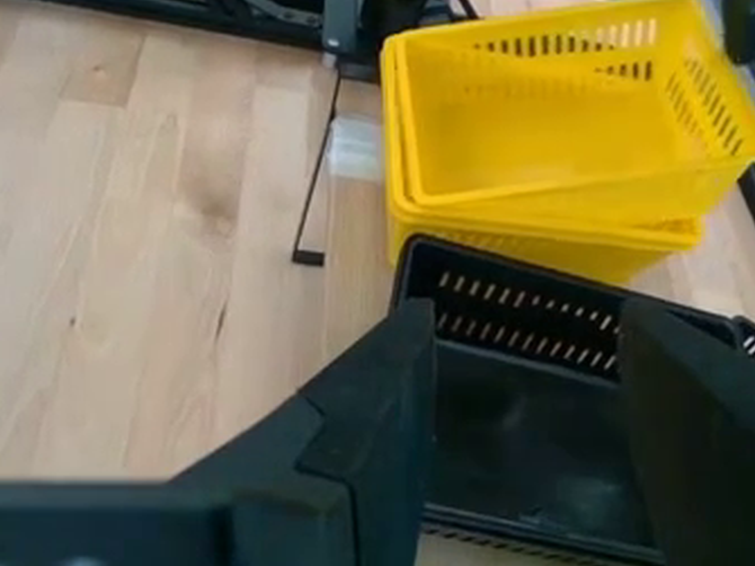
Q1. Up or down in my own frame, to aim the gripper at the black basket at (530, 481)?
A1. To aim directly at the black basket at (530, 481), the end effector must shift, in its own frame, down.

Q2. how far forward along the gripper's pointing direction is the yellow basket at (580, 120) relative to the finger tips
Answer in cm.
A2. 31.4 cm along the approach axis.

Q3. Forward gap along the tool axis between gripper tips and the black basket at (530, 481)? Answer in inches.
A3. It's 6.3 in.

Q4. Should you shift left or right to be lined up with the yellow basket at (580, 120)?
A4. Confirmed: right.

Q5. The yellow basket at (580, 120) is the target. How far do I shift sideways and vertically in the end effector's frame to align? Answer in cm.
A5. It's 6.4 cm to the right and 3.8 cm down in the gripper's frame.

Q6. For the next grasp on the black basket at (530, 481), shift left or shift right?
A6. Confirmed: right.

